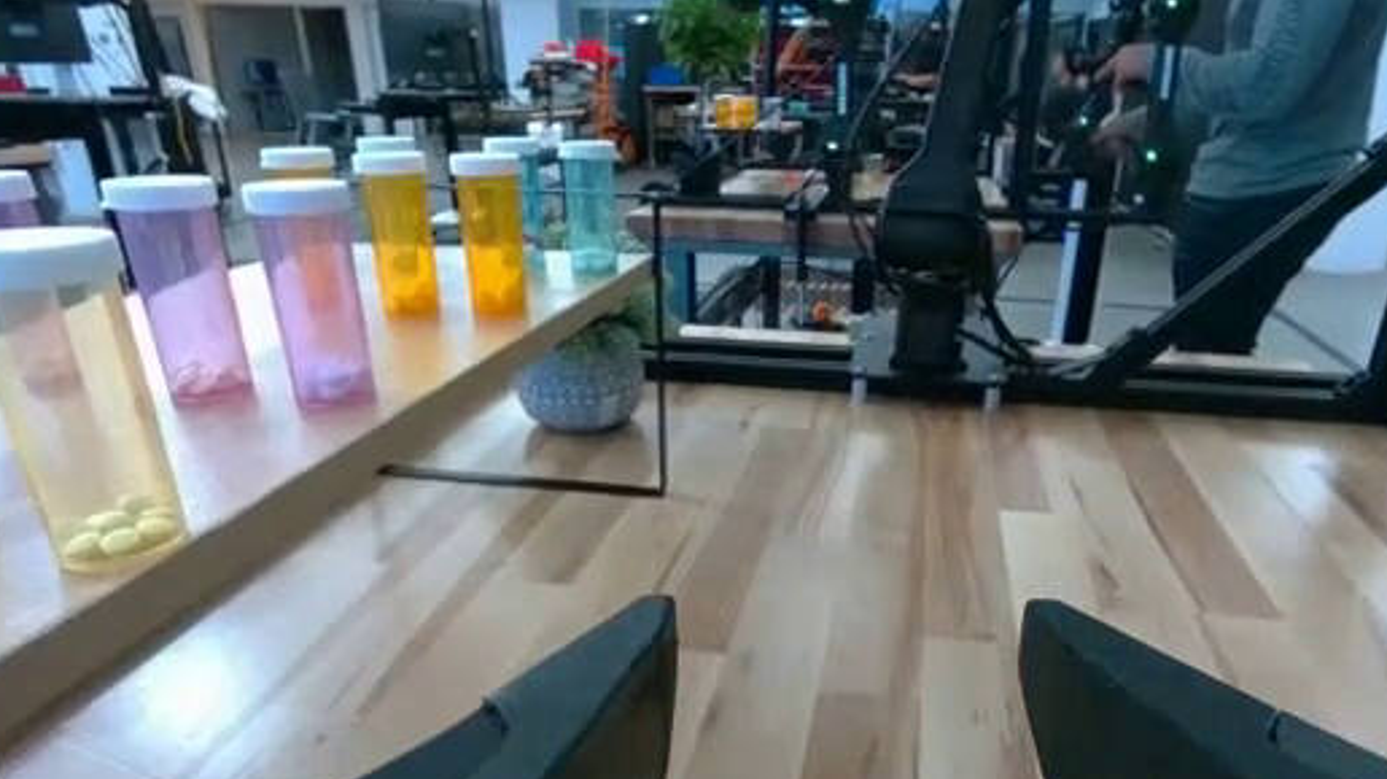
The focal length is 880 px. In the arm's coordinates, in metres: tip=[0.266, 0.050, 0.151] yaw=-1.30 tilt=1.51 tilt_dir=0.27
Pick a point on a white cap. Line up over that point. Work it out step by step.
White cap: pixel (36, 257)
Going straight down, the gripper lands: below the picture
Error right in the picture ≈ -0.147 m
Error up in the picture ≈ 0.066 m
Picture right, in the arm's axes = (cos(yaw), sin(yaw)) = (cos(-1.30), sin(-1.30)) = (0.267, -0.964)
Picture up, in the arm's axes = (-sin(yaw), cos(yaw)) = (0.964, 0.267)
Move = error right × picture right + error up × picture up = -0.147 × (0.267, -0.964) + 0.066 × (0.964, 0.267) = (0.024, 0.159) m
New position = tip + move = (0.266, 0.050) + (0.024, 0.159) = (0.290, 0.209) m
Length of the move = √(0.024² + 0.159²) = 0.161 m
Lined up before moving (within 0.02 m)? 0.161 ≥ 0.02, so no
